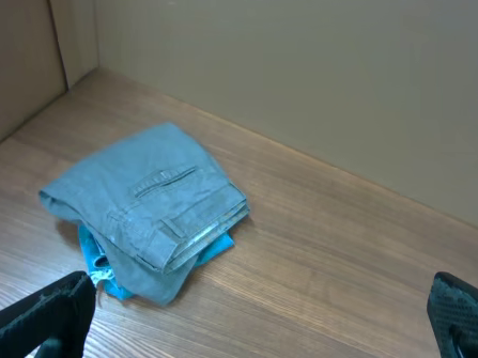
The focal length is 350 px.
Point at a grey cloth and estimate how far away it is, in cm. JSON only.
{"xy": [150, 192], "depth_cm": 54.7}
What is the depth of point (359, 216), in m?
0.747
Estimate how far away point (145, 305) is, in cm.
53.0
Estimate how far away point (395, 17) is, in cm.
55.1
